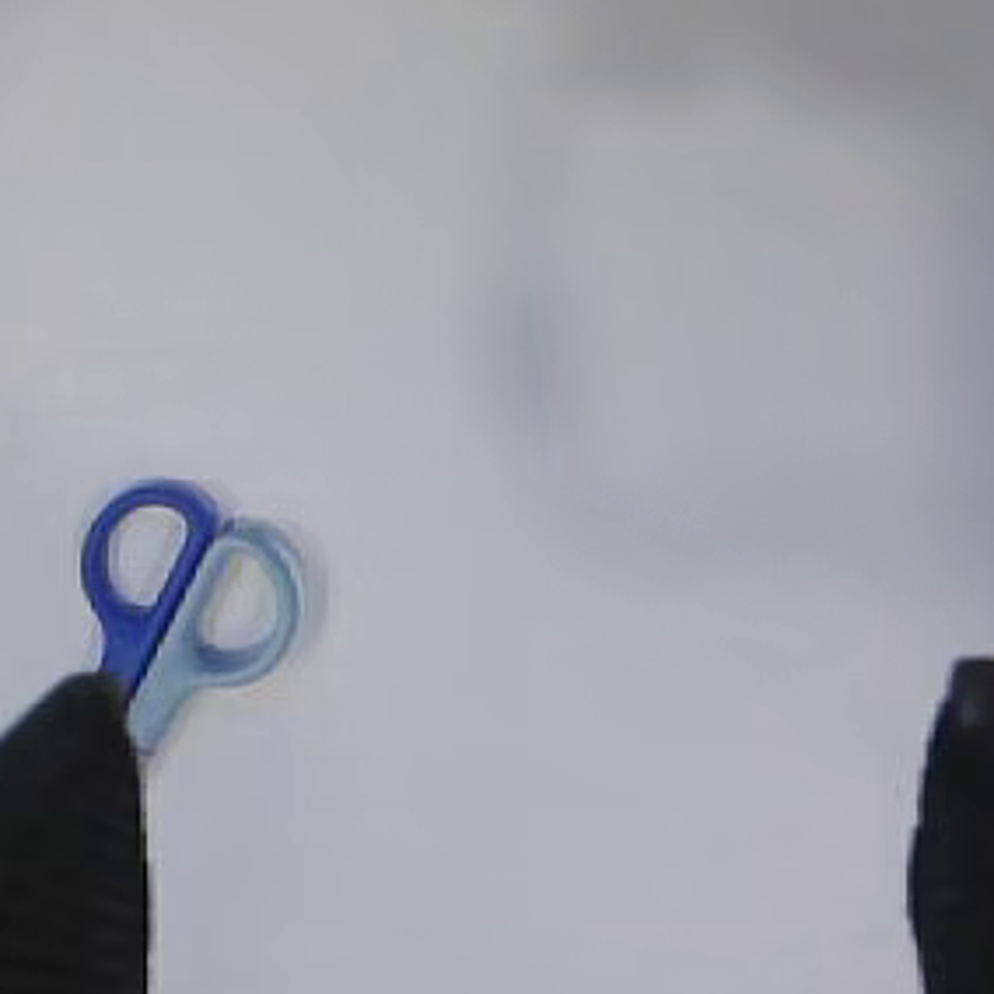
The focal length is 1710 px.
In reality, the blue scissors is 4.7 centimeters wide.
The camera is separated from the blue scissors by 38.1 centimeters.
